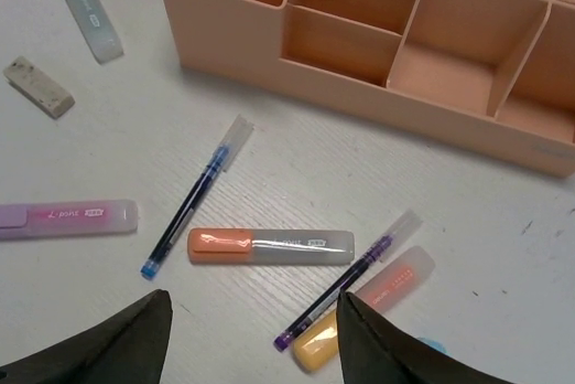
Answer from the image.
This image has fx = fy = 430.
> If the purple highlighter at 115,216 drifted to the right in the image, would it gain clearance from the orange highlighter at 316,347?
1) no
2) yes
1
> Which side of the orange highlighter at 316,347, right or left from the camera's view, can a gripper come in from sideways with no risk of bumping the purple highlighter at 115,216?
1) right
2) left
1
